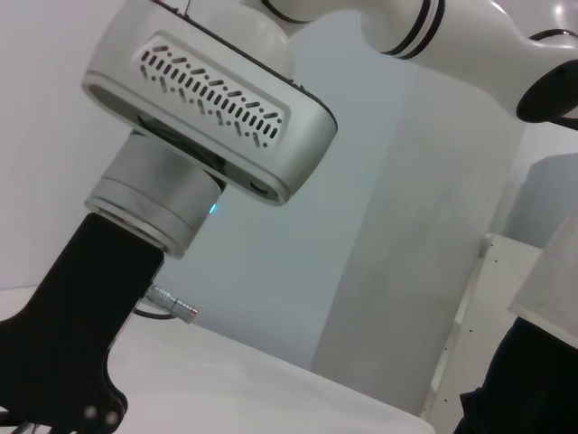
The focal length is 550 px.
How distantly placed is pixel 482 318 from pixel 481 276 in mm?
139

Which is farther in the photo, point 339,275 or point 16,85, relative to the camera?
point 339,275

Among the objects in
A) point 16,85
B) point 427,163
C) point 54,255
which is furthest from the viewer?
point 427,163

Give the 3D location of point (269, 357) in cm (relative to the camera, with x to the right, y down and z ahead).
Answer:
(-2.1, 21.4, 85.5)

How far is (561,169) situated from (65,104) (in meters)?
3.172

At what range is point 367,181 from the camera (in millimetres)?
931

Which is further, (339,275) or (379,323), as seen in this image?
(379,323)

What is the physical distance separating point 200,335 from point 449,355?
1258 mm

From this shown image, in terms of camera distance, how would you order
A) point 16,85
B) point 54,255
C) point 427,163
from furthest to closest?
point 427,163, point 54,255, point 16,85

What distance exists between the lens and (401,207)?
174.3 centimetres

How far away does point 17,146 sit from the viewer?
67.6 cm

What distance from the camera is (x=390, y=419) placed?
29.71 inches

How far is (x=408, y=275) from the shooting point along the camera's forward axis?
1.800 m

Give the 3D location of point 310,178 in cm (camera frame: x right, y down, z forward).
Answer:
(4.6, -6.9, 92.8)

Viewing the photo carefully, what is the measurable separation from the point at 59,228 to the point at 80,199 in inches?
2.20

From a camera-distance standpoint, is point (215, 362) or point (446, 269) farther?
point (446, 269)

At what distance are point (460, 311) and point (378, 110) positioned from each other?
1154 millimetres

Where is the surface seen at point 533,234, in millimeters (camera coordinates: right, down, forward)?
(1489, 90, 3304)

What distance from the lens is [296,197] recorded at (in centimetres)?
92.8

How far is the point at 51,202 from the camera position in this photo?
0.775 meters

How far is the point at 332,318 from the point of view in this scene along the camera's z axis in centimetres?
176.2

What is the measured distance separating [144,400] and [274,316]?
15.65 inches

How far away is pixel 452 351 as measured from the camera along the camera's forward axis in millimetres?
1858
